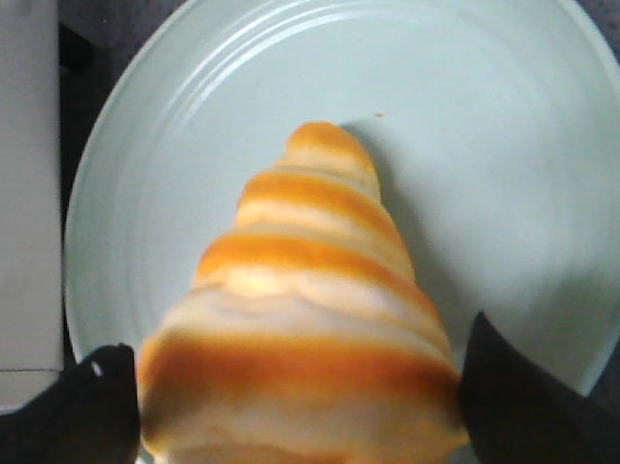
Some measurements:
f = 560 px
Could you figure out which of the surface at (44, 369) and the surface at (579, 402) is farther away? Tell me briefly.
Probably the surface at (44, 369).
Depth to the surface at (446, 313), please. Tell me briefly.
Depth: 172 mm.
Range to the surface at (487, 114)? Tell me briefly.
Maybe 177 mm.
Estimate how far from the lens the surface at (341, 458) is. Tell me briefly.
Somewhere near 106 mm.
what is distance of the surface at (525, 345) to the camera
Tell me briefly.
I'd say 157 mm.
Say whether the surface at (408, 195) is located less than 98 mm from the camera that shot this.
No
